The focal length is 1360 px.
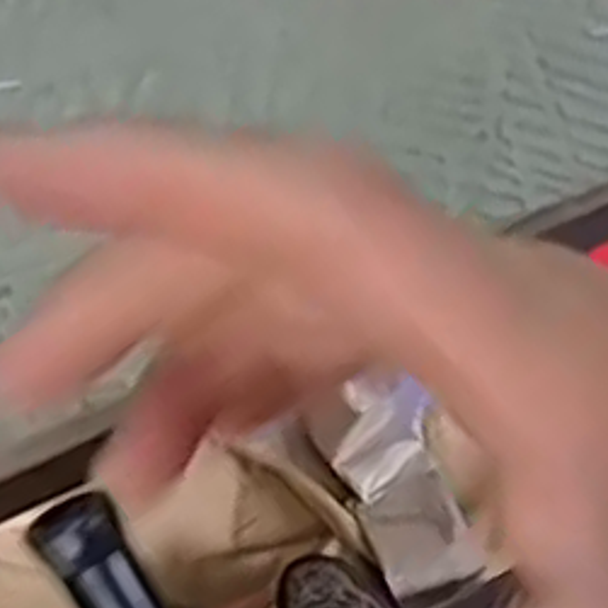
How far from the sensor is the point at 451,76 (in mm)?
368

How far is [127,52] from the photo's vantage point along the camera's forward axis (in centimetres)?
36.7

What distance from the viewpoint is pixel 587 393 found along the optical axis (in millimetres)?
171

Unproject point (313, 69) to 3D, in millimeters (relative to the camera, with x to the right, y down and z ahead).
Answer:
(3, -62, 367)

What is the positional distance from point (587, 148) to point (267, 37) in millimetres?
90

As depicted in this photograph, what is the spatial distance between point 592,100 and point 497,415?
213mm

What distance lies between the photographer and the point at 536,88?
0.366 metres

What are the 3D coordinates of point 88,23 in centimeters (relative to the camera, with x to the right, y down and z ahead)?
(-5.8, -7.5, 37.2)

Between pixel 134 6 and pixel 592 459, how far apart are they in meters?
0.241

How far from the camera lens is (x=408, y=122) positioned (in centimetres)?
36.1

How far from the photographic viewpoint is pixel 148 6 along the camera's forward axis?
1.231 feet

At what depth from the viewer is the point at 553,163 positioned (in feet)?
1.158

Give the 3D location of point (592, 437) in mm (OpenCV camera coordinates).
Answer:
(36, 17, 170)

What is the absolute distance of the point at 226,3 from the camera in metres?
0.377

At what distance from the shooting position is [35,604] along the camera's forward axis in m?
0.991
